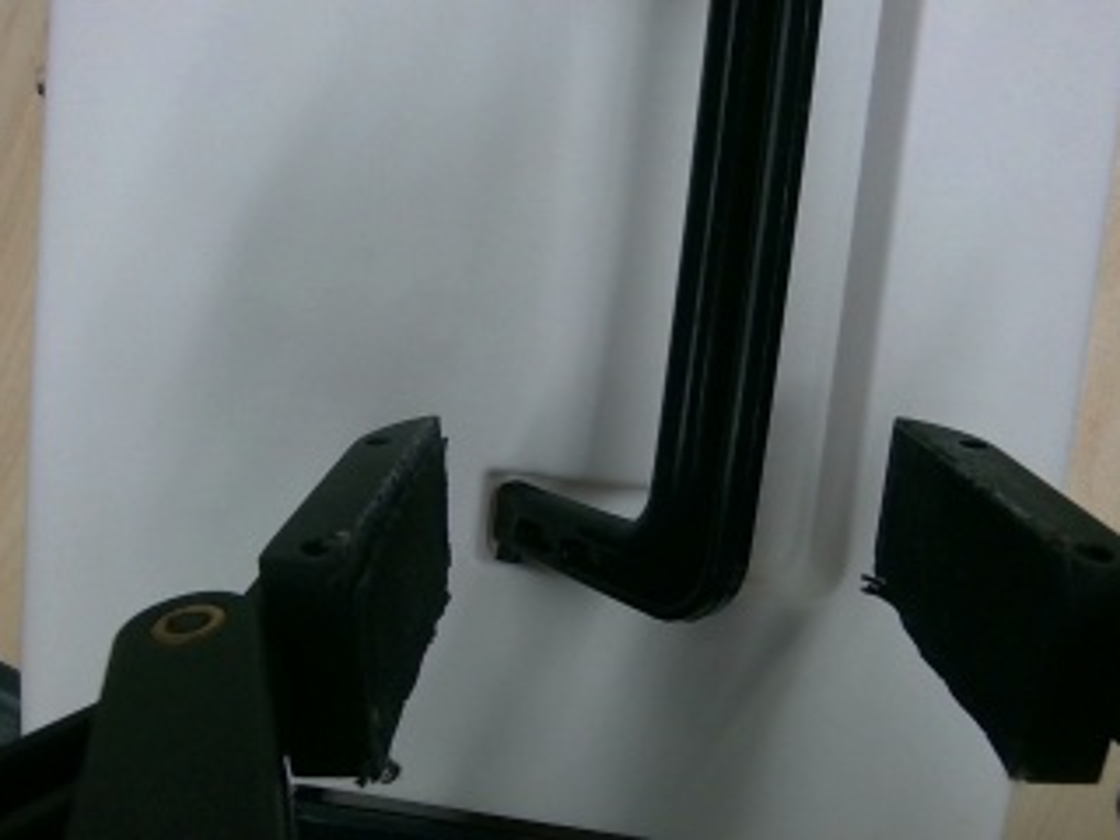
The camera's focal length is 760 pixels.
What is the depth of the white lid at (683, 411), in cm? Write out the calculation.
Real size: about 17.8 cm
Edge pixels: (33, 386), (1068, 426)
Size in the image = sqrt((1068 - 33)^2 + (426 - 386)^2) = 1036 px
Distance from the camera = focal length * real size / size in the image = 760 * 17.8 / 1036 = 13.1 cm
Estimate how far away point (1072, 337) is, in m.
0.12
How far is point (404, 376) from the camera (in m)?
0.13
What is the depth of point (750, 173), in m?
0.09
